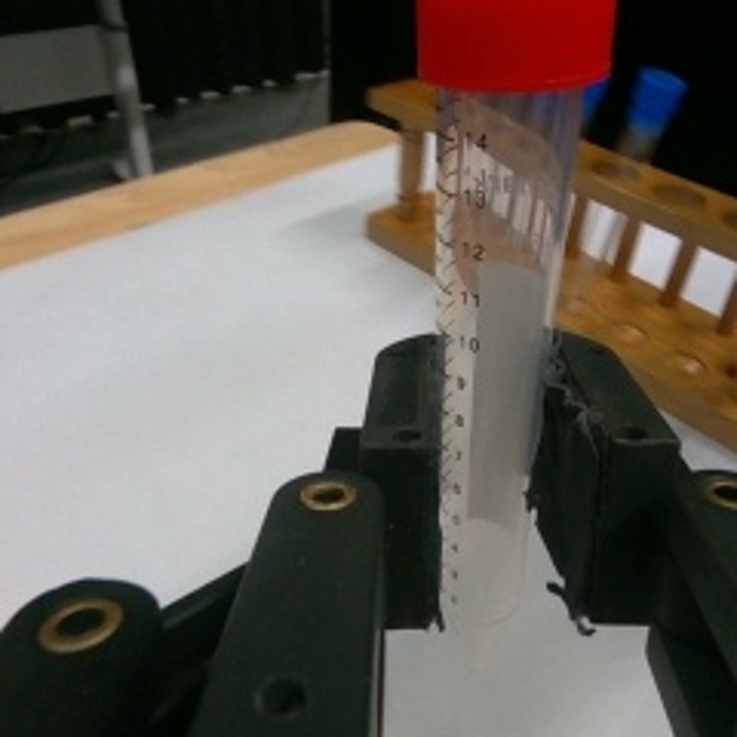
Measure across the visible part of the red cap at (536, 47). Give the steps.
True size ≈ 1.9 cm
Edges: (419, 47), (612, 47)
Size in pixels = 612 - 419 = 193 px
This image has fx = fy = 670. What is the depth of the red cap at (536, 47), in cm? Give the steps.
Distance from the camera = focal length * true size / size in pixels = 670 * 1.9 / 193 = 6.6 cm
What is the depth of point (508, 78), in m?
0.06
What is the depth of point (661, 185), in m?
0.27
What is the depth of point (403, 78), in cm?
127.9
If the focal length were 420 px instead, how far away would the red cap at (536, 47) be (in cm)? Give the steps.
Distance from the camera = focal length * true size / size in pixels = 420 * 1.9 / 193 = 4.1 cm
